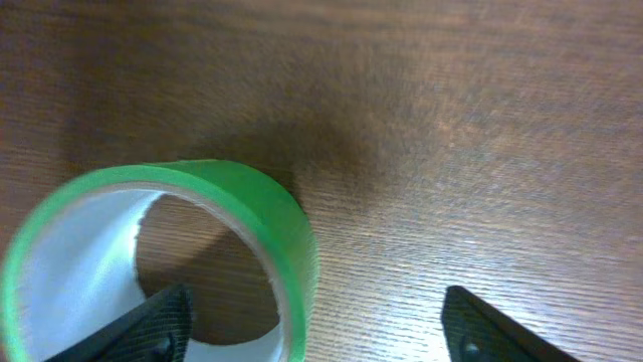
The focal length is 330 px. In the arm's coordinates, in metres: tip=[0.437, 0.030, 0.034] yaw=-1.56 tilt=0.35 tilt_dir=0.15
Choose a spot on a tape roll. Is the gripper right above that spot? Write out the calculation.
Tape roll: pixel (70, 285)
Spot straight below the gripper: (318, 292)
Gap right in the image ≈ -0.083 m
Gap up in the image ≈ -0.002 m
Image right, in the arm's axes = (cos(yaw), sin(yaw)) = (cos(-1.56), sin(-1.56)) = (0.011, -1.000)
Image up, in the arm's axes = (-sin(yaw), cos(yaw)) = (1.000, 0.011)
Move = gap right × image right + gap up × image up = -0.083 × (0.011, -1.000) + (-0.002) × (1.000, 0.011) = (-0.003, 0.083) m
New position = tip + move = (0.437, 0.030) + (-0.003, 0.083) = (0.434, 0.113) m
Distance to move = √((-0.003)² + 0.083²) = 0.083 m
Lined up (within 0.02 m)? 0.083 ≥ 0.02, so no
